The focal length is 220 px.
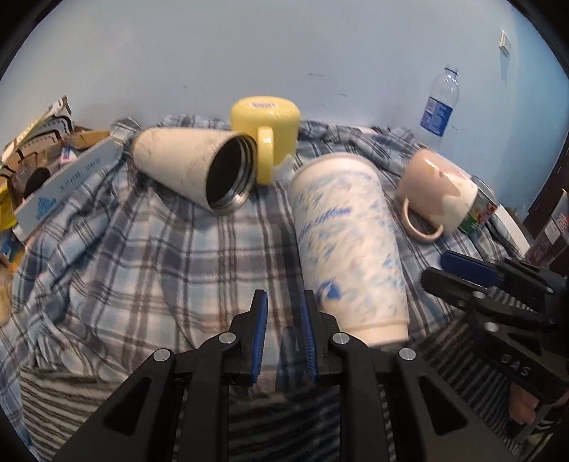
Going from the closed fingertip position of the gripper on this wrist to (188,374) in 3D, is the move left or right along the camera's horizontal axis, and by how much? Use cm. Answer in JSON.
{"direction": "left", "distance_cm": 3.3}

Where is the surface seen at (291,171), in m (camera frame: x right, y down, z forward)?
(0.009, -0.088, 0.272)

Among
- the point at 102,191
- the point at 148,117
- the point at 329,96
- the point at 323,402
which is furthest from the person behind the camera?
the point at 329,96

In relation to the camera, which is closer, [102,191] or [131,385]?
[131,385]

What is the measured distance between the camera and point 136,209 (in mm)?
212

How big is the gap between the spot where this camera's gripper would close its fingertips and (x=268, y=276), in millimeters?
52

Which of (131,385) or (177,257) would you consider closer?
(131,385)

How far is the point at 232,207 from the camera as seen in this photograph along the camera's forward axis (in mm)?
223

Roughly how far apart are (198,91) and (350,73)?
1.014 feet

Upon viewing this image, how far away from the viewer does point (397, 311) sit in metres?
0.104

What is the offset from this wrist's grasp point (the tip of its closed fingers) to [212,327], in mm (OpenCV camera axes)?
(-53, 31, 16)

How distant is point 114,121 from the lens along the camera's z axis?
288mm

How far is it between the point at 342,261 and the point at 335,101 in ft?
1.389

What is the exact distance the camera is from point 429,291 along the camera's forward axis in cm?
12.7

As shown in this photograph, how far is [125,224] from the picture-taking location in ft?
0.630

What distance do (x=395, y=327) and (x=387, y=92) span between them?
52.1 centimetres

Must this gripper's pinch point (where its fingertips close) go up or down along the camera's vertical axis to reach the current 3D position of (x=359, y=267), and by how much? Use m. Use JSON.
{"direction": "up", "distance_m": 0.020}

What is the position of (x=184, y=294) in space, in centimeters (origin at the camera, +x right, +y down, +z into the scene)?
(-7.8, 4.3, 15.4)

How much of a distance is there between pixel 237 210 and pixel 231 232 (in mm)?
30

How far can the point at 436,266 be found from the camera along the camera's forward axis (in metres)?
0.199

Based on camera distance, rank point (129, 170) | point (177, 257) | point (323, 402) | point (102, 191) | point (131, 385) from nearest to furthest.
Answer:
point (131, 385) < point (323, 402) < point (177, 257) < point (102, 191) < point (129, 170)

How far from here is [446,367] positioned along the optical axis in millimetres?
111

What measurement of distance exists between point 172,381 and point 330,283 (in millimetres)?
93

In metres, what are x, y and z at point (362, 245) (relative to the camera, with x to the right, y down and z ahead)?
(0.045, 0.003, 0.120)

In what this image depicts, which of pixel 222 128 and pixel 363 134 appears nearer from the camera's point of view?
pixel 222 128

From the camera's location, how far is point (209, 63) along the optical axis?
0.912ft

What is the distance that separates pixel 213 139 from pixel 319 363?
0.598ft
